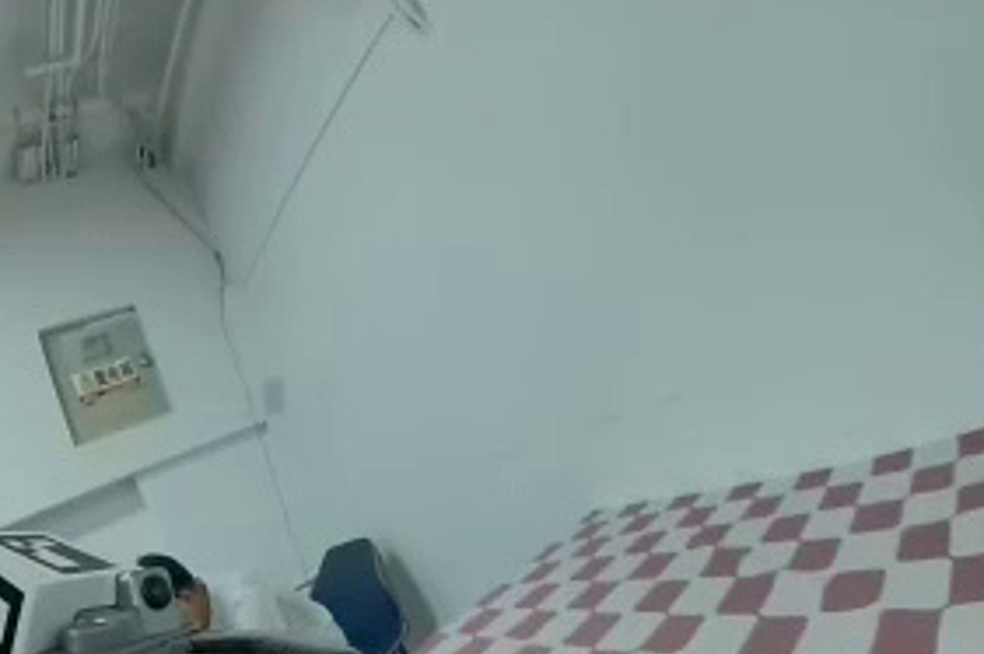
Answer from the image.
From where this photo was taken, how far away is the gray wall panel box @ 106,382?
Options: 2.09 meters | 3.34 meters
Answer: 2.09 meters
